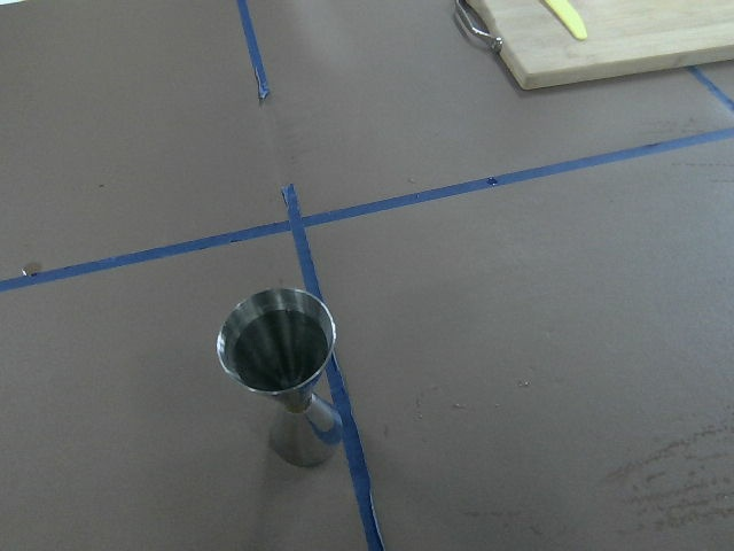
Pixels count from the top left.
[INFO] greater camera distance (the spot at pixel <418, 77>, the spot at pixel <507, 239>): spot at pixel <418, 77>
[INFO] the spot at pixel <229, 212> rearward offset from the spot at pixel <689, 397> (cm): 8.9
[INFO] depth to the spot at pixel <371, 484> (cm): 29.4
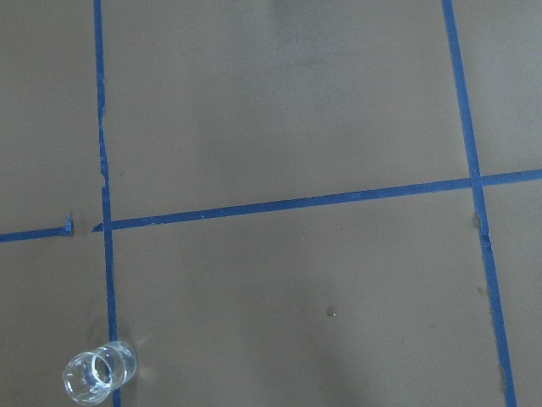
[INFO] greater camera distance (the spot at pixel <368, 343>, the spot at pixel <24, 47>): spot at pixel <24, 47>
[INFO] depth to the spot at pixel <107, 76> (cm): 46.6
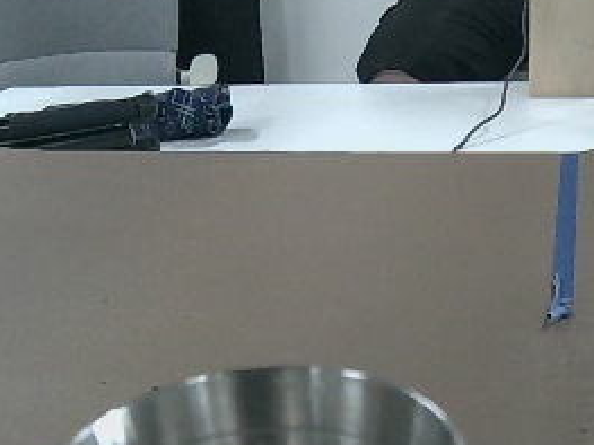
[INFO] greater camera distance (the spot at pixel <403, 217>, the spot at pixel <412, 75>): spot at pixel <412, 75>
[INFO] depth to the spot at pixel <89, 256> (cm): 53.0
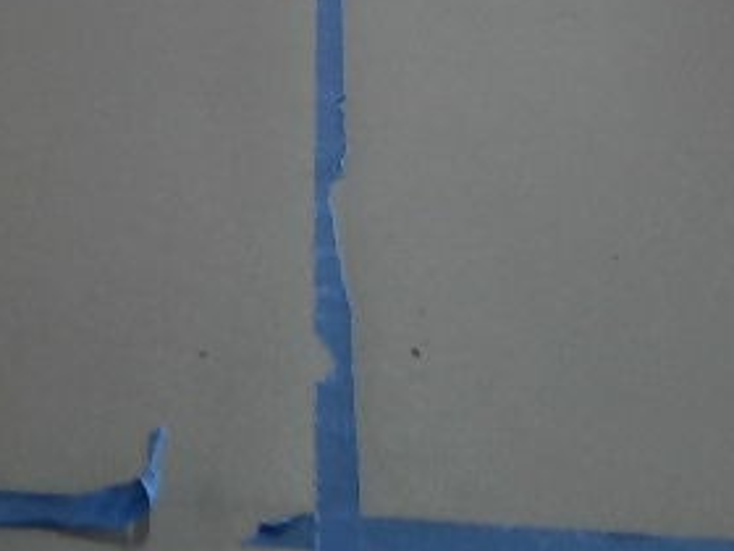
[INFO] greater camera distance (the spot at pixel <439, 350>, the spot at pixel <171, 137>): spot at pixel <171, 137>
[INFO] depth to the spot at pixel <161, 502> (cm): 27.5
